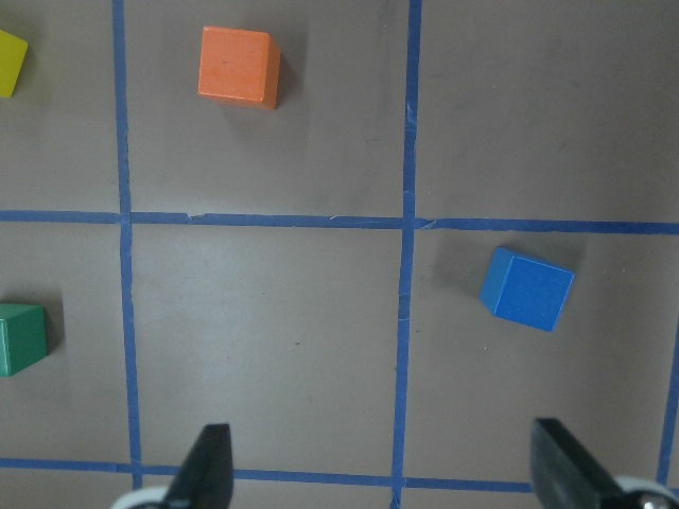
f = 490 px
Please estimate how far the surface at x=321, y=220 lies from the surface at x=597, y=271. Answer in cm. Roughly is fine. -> ~24 cm
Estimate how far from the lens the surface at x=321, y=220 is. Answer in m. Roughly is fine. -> ~0.42 m
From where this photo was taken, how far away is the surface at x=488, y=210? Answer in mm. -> ~413 mm
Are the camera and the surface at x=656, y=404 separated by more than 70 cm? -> no
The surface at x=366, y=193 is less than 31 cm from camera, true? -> no
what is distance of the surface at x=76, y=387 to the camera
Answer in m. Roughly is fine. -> ~0.46 m
